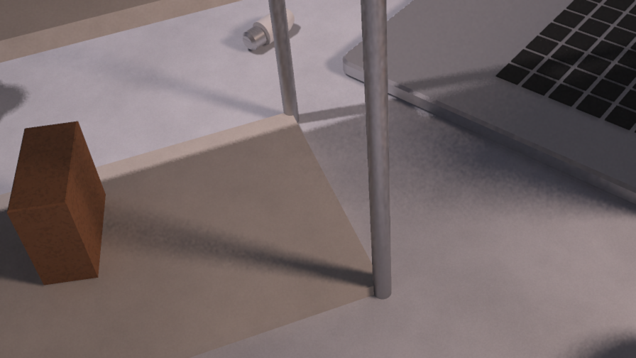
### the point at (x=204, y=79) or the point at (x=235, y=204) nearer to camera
point at (x=235, y=204)

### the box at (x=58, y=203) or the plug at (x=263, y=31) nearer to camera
box

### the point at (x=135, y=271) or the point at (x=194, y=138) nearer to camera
point at (x=135, y=271)

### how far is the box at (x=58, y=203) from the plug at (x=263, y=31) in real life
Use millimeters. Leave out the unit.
237

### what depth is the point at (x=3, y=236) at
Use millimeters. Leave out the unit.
467

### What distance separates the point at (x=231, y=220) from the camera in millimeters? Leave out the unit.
462

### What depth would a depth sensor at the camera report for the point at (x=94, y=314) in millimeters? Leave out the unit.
422

